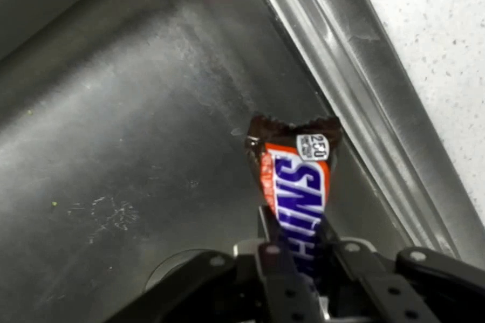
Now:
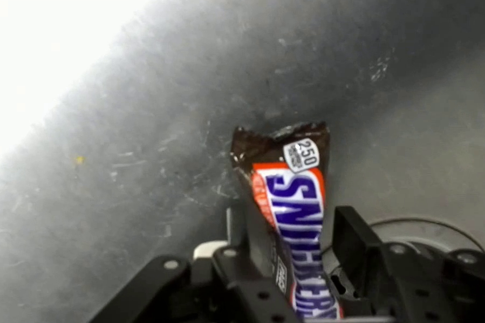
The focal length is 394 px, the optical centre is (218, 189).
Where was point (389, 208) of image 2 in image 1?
[196, 243]
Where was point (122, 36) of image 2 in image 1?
[83, 155]
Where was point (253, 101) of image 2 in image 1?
[138, 189]
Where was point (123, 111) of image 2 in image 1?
[79, 185]
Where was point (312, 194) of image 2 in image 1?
moved
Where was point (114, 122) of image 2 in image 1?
[73, 189]
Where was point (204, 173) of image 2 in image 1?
[112, 217]
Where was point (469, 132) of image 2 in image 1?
[233, 214]
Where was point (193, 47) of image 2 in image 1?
[114, 164]
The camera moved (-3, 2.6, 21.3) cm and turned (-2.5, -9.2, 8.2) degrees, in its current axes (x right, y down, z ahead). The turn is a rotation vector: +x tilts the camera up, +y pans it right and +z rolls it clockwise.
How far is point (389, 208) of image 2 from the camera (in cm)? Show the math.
Match in image 1: (196, 243)
Lens distortion: small
Without the rotation = (196, 243) rotated by (2.5, 9.2, -8.2) degrees = (266, 224)
Parallax in x = 266 - 389 = -123 px
Pixels from centre = 266 - 218 = 48 px
Depth = (focal length · move right - pixels from centre · move ahead) / parallax = (394 · (-3) - 48 · 21.3) / (-123) = (-1182 - 1022.4) / (-123) = -2204.4 / (-123) = 17.9 cm
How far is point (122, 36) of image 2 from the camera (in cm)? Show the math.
Match in image 1: (83, 155)
Lens distortion: small
Without the rotation = (83, 155) rotated by (2.5, 9.2, -8.2) degrees = (146, 154)
Parallax in y = 154 - 36 = 118 px
Pixels from centre = 154 - 189 = -35 px
Depth = (focal length · move down - pixels from centre · move ahead) / parallax = (394 · 2.6 - (-35) · 21.3) / 118 = (1024.4 - (-745.5)) / 118 = 1769.9 / 118 = 15.0 cm
